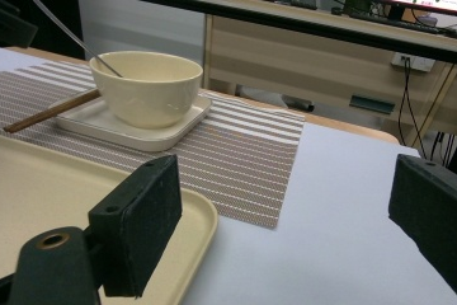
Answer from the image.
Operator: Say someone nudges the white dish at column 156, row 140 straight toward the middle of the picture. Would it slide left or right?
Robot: Right
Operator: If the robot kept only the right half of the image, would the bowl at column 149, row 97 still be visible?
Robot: No
